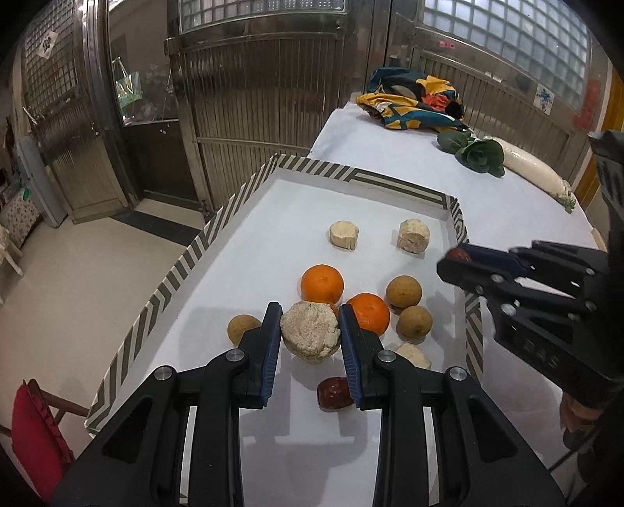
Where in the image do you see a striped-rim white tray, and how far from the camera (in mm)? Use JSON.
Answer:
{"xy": [218, 230], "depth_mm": 202}

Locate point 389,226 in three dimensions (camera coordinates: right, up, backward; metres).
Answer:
(0.087, 0.031, -0.246)

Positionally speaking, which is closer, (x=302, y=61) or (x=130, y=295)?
(x=302, y=61)

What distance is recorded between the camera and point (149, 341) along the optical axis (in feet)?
0.45

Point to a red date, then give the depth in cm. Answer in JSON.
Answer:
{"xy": [332, 393], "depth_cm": 12.4}

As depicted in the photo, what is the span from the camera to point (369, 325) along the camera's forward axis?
0.482 feet

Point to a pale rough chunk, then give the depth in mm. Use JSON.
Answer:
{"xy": [310, 333], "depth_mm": 107}

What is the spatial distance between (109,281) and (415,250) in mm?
1517

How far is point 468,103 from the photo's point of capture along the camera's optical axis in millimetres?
498

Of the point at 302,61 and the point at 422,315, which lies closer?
the point at 422,315

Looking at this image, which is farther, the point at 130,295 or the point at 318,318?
the point at 130,295

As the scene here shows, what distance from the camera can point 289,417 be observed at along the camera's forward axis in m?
0.13

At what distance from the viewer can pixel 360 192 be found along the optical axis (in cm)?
27.1

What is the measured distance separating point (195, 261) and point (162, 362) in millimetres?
86

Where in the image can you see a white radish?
(534, 167)

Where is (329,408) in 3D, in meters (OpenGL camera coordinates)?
(0.013, -0.092, -0.123)

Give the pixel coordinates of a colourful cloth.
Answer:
[413,97]

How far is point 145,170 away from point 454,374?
1.83 m

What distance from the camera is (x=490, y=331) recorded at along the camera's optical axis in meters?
0.17

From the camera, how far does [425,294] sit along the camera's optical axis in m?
0.19

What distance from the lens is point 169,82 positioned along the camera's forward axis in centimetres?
72.8

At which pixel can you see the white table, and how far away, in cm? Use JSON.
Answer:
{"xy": [429, 167], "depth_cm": 35.2}

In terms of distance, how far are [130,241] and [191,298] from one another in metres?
1.50
